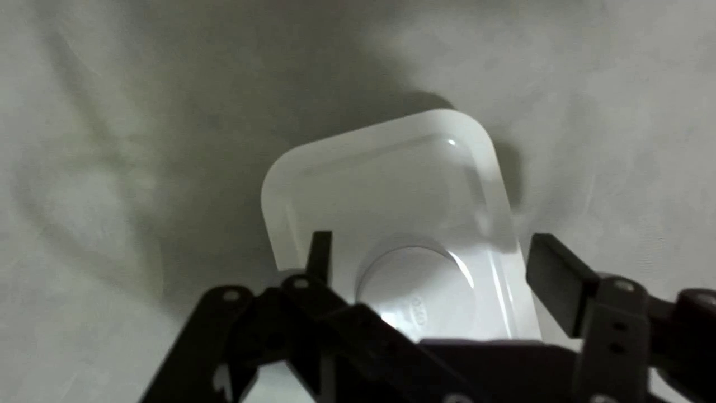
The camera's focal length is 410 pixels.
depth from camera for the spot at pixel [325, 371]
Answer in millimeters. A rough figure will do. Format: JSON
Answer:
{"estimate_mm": 99}
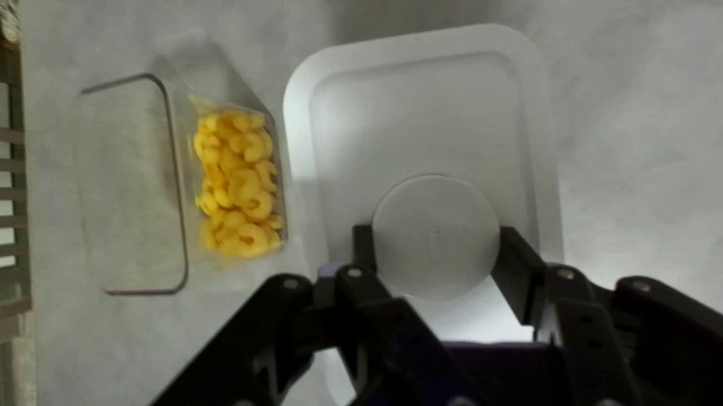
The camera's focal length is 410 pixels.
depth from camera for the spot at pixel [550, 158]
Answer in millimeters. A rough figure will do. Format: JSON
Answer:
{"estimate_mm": 174}
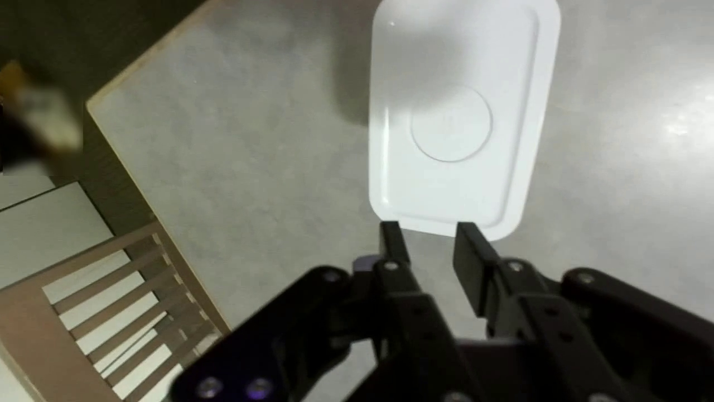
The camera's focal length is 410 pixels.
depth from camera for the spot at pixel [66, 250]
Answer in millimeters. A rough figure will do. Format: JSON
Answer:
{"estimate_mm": 1893}
